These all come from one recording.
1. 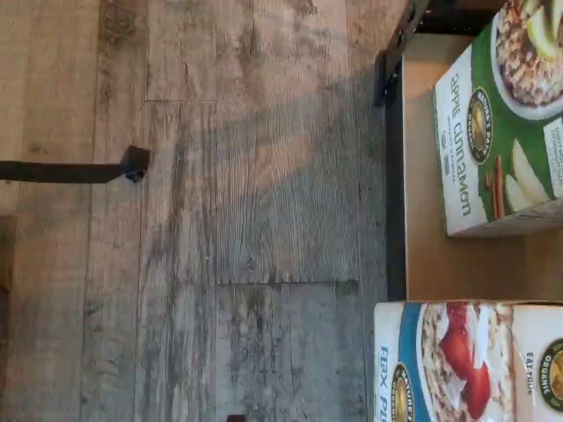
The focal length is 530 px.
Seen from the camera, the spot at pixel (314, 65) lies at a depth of 54.1 cm.
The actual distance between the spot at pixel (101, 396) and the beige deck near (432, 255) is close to 31.0 cm.
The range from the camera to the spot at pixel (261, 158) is 51.3 cm.
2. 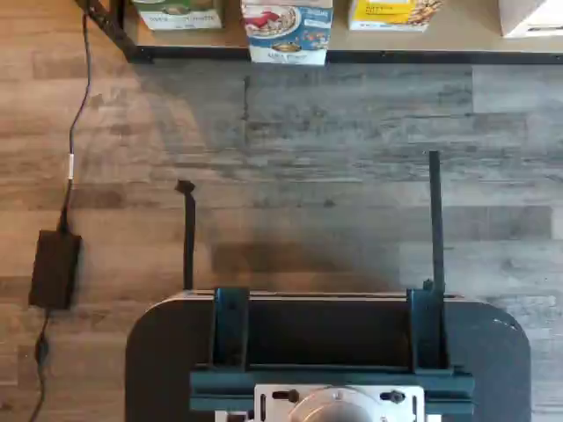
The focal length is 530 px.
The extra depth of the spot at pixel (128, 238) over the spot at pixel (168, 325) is 36.3 cm.
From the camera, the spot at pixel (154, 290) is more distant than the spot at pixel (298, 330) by 34.9 cm.
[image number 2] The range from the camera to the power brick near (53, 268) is 99.2 cm.
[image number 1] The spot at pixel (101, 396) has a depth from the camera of 47.0 cm.
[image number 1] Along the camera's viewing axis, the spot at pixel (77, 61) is 52.3 cm out.
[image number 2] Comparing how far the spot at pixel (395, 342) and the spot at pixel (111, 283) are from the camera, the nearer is the spot at pixel (395, 342).
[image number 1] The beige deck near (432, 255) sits 41.3 cm from the camera.
